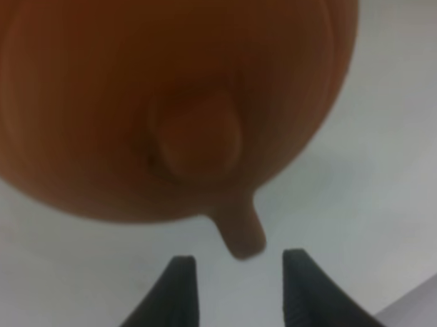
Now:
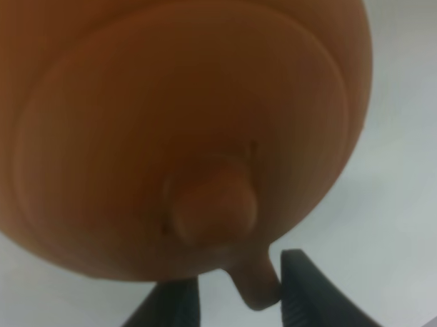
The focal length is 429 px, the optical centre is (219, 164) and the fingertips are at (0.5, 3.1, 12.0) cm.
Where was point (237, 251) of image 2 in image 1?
[219, 192]
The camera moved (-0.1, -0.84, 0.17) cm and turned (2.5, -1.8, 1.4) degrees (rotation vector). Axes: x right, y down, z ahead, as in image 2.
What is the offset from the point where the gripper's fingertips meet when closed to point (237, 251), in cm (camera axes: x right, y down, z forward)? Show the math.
Same point in image 1: (219, 192)
Lens distortion: small
Corrected for the turn = (219, 192) rotated by (-2.5, 1.8, -1.4) degrees = (233, 211)
Parallax in y = 211 - 251 = -40 px
Pixels from centre = 211 - 164 = 47 px
Depth = (focal length * move down - pixels from centre * move ahead) / parallax = (429 * (-0.84) - 47 * 0.17) / (-40) = (-360.36 - 7.99) / (-40) = -368.35 / (-40) = 9.2 cm
Right of the camera = (x - centre x) * depth / focal length = (237 - 219) * 9.2 / 429 = 0.4 cm
Down from the camera = (y - centre y) * depth / focal length = (251 - 164) * 9.2 / 429 = 1.9 cm
Offset = (right, down, depth) - fingertips = (0.4, 1.9, 9.2) - (0.5, 3.1, 12.0) = (-0.1, -1.2, -2.8) cm
Between the fingers? no
